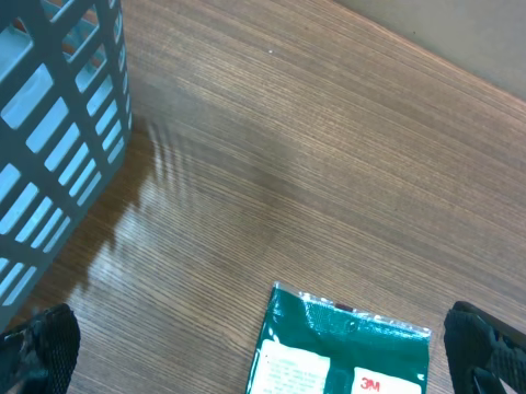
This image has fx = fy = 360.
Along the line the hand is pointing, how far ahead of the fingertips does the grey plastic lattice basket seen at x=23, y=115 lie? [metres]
Looks like 0.075 metres.
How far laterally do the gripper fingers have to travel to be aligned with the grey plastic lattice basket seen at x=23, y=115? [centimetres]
Close to 9.9 centimetres left.
